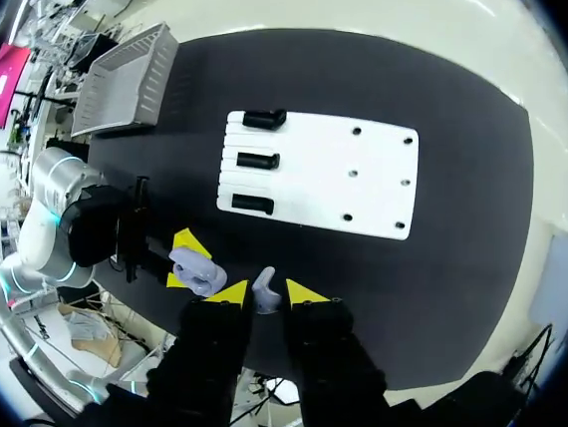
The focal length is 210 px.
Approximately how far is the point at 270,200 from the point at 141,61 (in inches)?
20.46

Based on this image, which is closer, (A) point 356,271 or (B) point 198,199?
(A) point 356,271

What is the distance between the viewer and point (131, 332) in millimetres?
1505

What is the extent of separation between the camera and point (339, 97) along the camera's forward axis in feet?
0.91

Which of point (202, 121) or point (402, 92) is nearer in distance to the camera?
point (402, 92)

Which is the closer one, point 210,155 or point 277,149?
point 277,149

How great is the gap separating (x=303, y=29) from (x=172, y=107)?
29.0 cm

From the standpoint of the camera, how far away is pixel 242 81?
0.989ft

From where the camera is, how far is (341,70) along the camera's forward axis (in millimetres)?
270

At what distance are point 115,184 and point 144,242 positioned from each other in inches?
12.27

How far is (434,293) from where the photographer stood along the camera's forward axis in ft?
0.90

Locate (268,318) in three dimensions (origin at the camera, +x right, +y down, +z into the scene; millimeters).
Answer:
(-25, 182, 333)

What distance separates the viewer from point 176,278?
0.19 metres

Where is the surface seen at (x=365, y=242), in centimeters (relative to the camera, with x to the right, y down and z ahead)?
(11.9, 4.3, 29.2)

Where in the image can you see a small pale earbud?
(264,291)

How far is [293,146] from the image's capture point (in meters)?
0.29

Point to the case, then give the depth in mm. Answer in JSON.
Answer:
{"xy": [199, 269], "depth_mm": 159}

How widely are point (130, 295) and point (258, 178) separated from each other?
0.45m

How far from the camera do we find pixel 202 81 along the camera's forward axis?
1.035 ft
